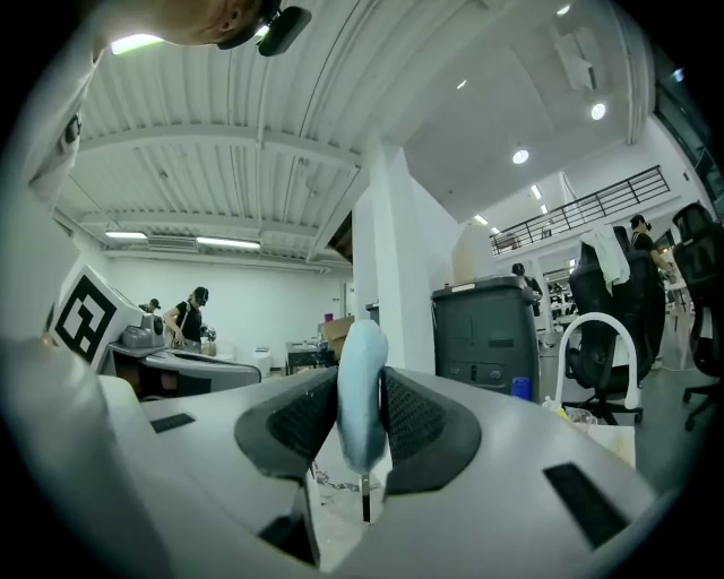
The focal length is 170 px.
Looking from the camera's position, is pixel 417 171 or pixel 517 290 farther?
pixel 417 171

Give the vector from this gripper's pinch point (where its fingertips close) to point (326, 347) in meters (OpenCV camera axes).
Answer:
(-0.396, 0.662, 1.754)

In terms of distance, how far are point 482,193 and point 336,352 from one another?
18.578 feet

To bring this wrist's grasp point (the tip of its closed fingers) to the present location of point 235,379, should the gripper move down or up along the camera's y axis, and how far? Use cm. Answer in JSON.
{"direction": "down", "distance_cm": 2.7}

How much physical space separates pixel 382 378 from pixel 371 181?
147.8cm

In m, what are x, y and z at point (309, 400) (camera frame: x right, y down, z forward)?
(-0.025, 0.055, 0.070)

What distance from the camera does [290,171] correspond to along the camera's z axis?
176.3 centimetres

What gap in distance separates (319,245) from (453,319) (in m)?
2.832

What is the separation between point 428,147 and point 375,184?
302.5 cm

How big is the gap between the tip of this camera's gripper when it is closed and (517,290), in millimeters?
973

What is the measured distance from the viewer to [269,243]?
10.825 ft

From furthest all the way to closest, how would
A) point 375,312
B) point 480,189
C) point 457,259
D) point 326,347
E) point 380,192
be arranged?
point 480,189
point 457,259
point 326,347
point 375,312
point 380,192

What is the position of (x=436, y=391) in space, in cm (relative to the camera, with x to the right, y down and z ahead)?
(3.2, 4.6, 6.3)

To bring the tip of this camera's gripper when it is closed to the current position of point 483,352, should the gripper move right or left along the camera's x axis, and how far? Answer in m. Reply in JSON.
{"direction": "right", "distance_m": 0.634}

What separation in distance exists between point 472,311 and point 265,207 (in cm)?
287.6

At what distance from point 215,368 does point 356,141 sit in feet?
6.795

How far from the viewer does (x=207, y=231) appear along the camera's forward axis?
7.831ft

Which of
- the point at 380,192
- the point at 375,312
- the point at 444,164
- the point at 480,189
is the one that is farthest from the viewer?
the point at 480,189

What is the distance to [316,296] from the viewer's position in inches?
167.29

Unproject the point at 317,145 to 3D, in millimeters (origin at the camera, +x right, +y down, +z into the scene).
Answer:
(-443, -1392, 1404)

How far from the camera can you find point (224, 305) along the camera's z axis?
3233 mm

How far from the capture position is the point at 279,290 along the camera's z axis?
3.886m

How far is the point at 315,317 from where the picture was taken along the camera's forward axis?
4132 millimetres

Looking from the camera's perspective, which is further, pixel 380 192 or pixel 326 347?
pixel 326 347

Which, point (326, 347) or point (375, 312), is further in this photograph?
point (326, 347)

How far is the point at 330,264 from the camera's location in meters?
4.027

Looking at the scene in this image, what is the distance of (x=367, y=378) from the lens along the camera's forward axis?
0.088m
